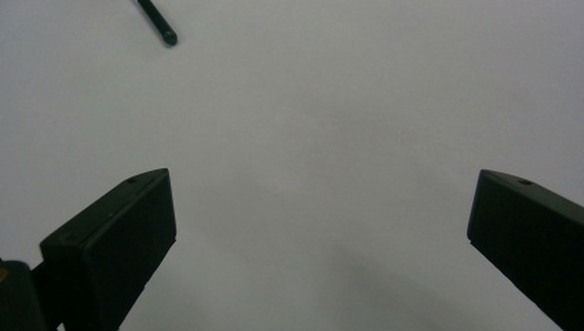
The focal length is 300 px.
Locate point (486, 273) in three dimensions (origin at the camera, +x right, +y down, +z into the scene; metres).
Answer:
(0.095, 0.053, 0.144)

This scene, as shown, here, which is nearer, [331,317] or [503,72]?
[331,317]

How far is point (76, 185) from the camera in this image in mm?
191

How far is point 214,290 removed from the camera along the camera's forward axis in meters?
0.152

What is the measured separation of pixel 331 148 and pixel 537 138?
11.9cm

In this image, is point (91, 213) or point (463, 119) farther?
point (463, 119)

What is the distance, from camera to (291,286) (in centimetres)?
15.0

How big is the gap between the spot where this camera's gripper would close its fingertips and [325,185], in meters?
0.062

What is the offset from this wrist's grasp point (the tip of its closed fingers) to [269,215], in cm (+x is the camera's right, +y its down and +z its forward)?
(-2.1, 2.2, 5.6)

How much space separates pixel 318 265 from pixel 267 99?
0.115m

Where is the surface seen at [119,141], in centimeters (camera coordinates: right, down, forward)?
(-11.9, -1.6, 20.5)

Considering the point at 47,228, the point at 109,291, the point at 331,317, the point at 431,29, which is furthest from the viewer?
the point at 431,29

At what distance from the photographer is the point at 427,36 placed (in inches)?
8.63

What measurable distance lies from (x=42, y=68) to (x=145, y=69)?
10.0 cm

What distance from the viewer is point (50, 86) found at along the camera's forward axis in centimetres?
24.4

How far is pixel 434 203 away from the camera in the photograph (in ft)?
0.532

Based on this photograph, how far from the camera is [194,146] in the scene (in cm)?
19.5

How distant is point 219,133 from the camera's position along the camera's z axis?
198 millimetres

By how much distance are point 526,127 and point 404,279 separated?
11.8 centimetres

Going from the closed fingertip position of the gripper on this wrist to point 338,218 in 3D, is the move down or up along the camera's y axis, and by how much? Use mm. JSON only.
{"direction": "down", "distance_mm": 23}

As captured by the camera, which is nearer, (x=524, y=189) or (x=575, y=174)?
(x=524, y=189)

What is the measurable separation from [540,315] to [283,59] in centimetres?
21.0

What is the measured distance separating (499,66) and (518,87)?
0.064ft

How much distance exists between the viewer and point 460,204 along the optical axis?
0.526 feet

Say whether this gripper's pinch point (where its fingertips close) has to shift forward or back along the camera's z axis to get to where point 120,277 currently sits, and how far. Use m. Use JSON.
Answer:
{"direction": "back", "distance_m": 0.048}

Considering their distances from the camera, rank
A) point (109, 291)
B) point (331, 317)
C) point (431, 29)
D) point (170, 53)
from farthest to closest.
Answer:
point (170, 53), point (431, 29), point (331, 317), point (109, 291)

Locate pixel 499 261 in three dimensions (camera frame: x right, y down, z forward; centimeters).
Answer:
(5.7, 2.6, 8.1)
